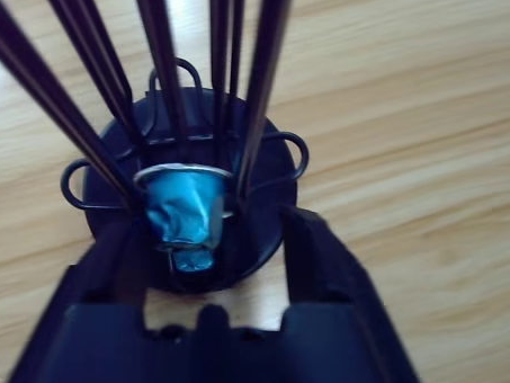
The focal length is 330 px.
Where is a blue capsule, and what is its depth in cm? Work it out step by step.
Position in the image: (181, 213)
Edge pixels: (147, 216), (222, 220)
Apparent size = sqrt((222 - 147)^2 + (220 - 216)^2) = 75 px
True size: about 2.8 cm
Depth = focal length * true size / apparent size = 330 * 2.8 / 75 = 12.3 cm
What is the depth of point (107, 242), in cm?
9.6
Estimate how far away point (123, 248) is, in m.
0.09
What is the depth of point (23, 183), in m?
0.18
